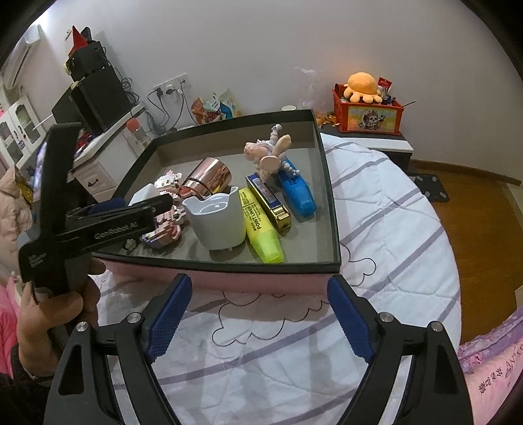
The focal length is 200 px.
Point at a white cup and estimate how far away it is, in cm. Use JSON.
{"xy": [217, 219], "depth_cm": 17.6}
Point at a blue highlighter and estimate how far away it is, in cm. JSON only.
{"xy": [299, 193], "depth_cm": 20.9}
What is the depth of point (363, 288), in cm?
15.4
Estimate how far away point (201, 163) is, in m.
0.234
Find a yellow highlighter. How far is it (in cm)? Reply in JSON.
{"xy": [261, 229], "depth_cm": 19.3}
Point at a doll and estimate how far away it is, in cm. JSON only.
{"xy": [268, 154], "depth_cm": 19.1}
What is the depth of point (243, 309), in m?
0.170
